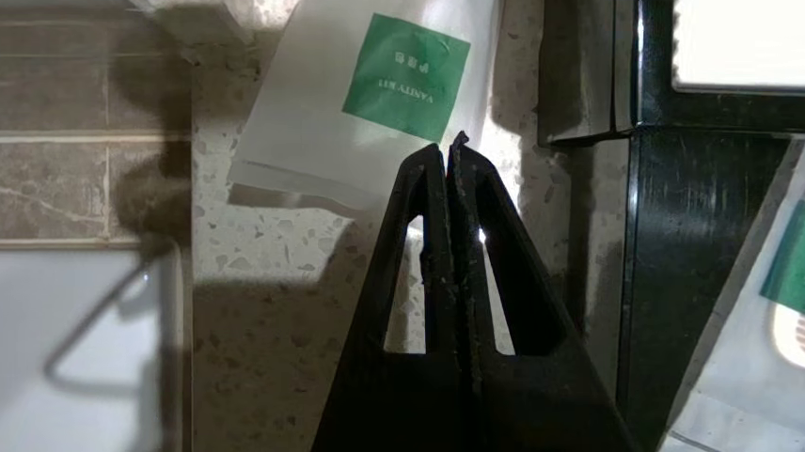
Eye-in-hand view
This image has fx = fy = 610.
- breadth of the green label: 0.029 metres
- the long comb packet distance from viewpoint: 0.168 metres
